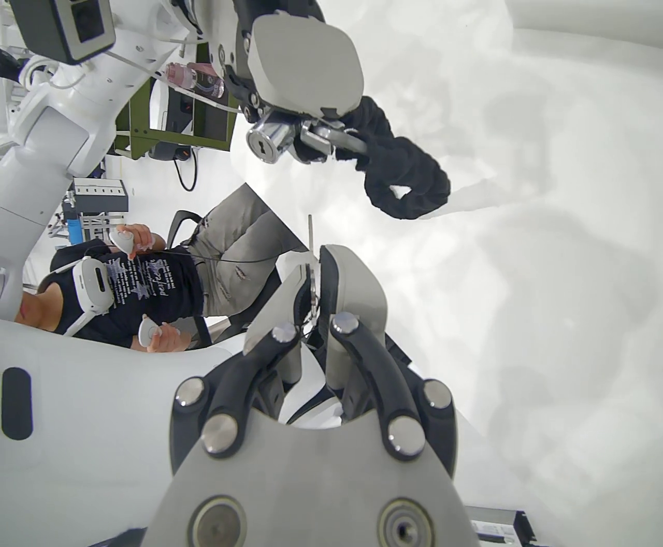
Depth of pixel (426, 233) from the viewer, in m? 0.320m
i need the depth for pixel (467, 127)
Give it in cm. 26.9cm
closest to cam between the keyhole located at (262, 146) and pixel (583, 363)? The keyhole located at (262, 146)
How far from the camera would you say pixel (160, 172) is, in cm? 287.2cm
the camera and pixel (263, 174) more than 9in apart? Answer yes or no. Yes
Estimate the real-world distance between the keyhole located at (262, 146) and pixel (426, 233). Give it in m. 0.260m
